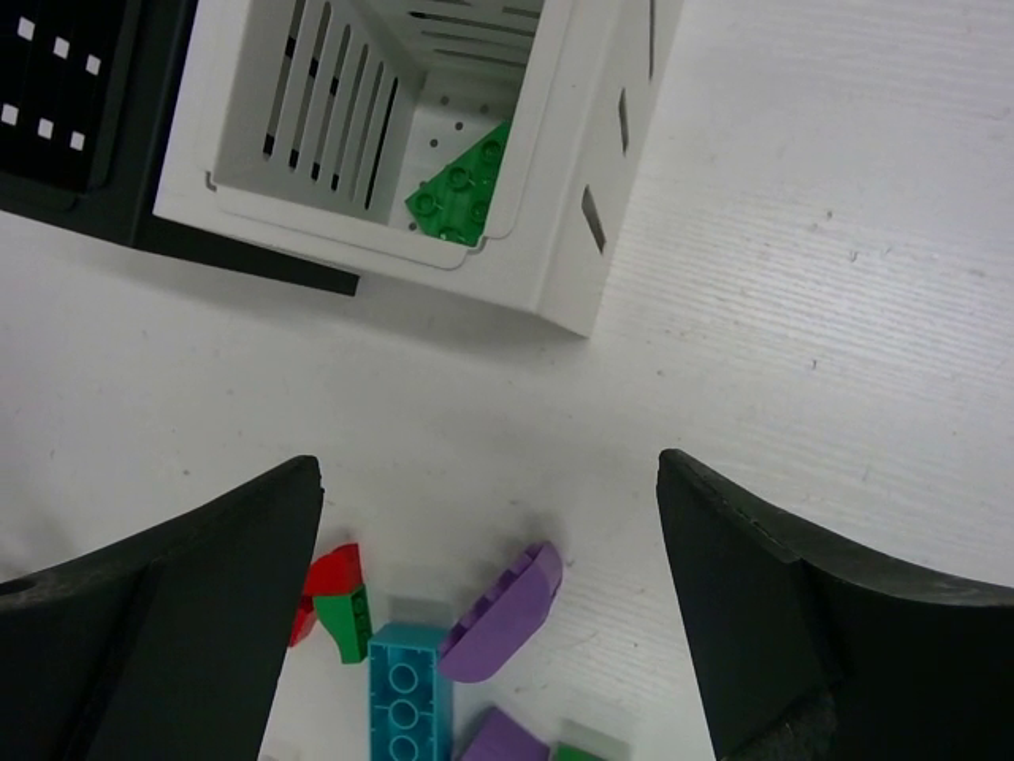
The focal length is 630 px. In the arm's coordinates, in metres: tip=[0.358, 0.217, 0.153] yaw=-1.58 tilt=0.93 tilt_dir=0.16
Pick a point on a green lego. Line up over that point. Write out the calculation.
Green lego: at (343, 614)
Spot straight below the gripper: (564, 438)
Error right in the picture ≈ -0.100 m
Error up in the picture ≈ -0.080 m
Picture right, in the arm's axes = (cos(yaw), sin(yaw)) = (cos(-1.58), sin(-1.58)) = (-0.009, -1.000)
Picture up, in the arm's axes = (-sin(yaw), cos(yaw)) = (1.000, -0.009)
Move = error right × picture right + error up × picture up = -0.100 × (-0.009, -1.000) + (-0.080) × (1.000, -0.009) = (-0.079, 0.101) m
Goal = tip + move = (0.358, 0.217) + (-0.079, 0.101) = (0.279, 0.318) m
Distance to move = √((-0.079)² + 0.101²) = 0.128 m
Already lined up (within 0.02 m)? 0.128 ≥ 0.02, so no
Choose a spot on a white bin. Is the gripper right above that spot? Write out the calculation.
White bin: at (322, 110)
Spot straight below the gripper: (564, 438)
Error right in the picture ≈ -0.061 m
Error up in the picture ≈ 0.106 m
Picture right, in the arm's axes = (cos(yaw), sin(yaw)) = (cos(-1.58), sin(-1.58)) = (-0.009, -1.000)
Picture up, in the arm's axes = (-sin(yaw), cos(yaw)) = (1.000, -0.009)
Move = error right × picture right + error up × picture up = -0.061 × (-0.009, -1.000) + 0.106 × (1.000, -0.009) = (0.107, 0.060) m
Goal = tip + move = (0.358, 0.217) + (0.107, 0.060) = (0.465, 0.277) m
Distance to move = √(0.107² + 0.060²) = 0.123 m
Lined up (within 0.02 m)? 0.123 ≥ 0.02, so no
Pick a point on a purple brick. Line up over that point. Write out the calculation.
Purple brick: at (509, 614)
Spot straight below the gripper: (564, 438)
Error right in the picture ≈ -0.019 m
Error up in the picture ≈ -0.069 m
Picture right, in the arm's axes = (cos(yaw), sin(yaw)) = (cos(-1.58), sin(-1.58)) = (-0.009, -1.000)
Picture up, in the arm's axes = (-sin(yaw), cos(yaw)) = (1.000, -0.009)
Move = error right × picture right + error up × picture up = -0.019 × (-0.009, -1.000) + (-0.069) × (1.000, -0.009) = (-0.069, 0.020) m
Goal = tip + move = (0.358, 0.217) + (-0.069, 0.020) = (0.289, 0.237) m
Distance to move = √((-0.069)² + 0.020²) = 0.072 m
Already lined up (within 0.02 m)? 0.072 ≥ 0.02, so no
